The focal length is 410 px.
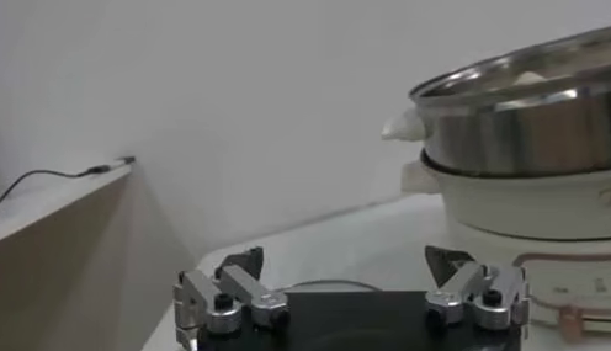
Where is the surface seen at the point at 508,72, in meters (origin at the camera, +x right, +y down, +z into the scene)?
(0.255, -0.130, 0.491)

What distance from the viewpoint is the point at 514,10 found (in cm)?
65.7

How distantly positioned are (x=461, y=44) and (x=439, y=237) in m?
0.341

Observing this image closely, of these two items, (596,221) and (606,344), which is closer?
(596,221)

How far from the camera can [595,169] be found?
0.273 metres

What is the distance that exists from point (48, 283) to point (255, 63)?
63.8 centimetres

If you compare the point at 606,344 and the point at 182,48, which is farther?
the point at 182,48

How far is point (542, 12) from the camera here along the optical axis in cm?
65.5

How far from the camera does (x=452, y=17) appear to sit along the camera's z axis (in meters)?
0.669

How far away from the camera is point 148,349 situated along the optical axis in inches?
21.14

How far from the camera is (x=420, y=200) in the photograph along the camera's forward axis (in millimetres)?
716

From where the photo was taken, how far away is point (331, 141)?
74.3cm

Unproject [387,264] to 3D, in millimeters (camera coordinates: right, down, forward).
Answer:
(111, 119, 544)

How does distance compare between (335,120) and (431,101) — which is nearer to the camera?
(431,101)

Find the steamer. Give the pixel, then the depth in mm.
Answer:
[567,127], 274 mm

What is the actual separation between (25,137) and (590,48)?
94.5 centimetres

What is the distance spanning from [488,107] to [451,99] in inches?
1.39

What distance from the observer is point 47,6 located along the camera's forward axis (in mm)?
727
